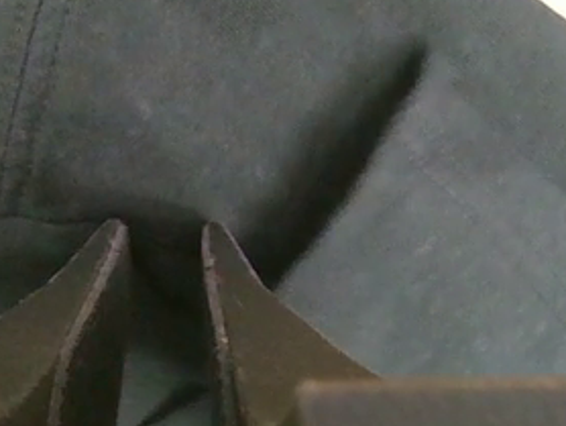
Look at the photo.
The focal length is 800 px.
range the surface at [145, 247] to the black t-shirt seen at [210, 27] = 42mm
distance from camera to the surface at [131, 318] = 149mm
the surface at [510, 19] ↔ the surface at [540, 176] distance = 36mm
